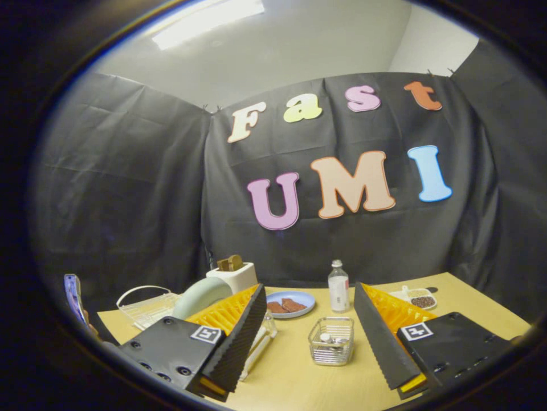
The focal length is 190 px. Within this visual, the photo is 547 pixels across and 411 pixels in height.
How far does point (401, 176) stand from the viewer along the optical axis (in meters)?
0.650

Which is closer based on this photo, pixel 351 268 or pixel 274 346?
pixel 274 346

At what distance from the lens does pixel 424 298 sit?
0.344 m

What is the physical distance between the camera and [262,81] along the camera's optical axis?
115.3 centimetres

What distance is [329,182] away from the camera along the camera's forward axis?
2.655 ft

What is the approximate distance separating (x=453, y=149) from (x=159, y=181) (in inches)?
58.81

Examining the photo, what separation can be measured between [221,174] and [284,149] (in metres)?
0.431

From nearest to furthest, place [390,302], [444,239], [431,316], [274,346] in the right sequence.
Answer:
[431,316] < [390,302] < [274,346] < [444,239]

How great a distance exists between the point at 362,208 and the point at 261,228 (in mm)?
521

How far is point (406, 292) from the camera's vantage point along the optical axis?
16.54 inches

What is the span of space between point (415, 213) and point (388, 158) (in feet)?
0.994

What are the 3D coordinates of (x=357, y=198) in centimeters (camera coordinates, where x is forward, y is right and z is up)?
(74.1, 35.7, 3.8)

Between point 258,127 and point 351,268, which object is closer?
point 351,268

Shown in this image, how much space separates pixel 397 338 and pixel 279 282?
0.931 metres

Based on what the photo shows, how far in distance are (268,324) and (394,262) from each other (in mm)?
589

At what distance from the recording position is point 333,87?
0.857 m

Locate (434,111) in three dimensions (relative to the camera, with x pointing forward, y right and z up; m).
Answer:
(0.555, 0.766, 0.585)

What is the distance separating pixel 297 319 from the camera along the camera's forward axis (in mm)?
445

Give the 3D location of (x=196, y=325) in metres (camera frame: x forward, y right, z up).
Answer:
(0.071, -0.045, -0.068)

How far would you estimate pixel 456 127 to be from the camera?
0.489 meters

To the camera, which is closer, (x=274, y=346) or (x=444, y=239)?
(x=274, y=346)

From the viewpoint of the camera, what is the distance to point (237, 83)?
126.3 centimetres

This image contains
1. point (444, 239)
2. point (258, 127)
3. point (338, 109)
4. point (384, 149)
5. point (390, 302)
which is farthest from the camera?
point (258, 127)
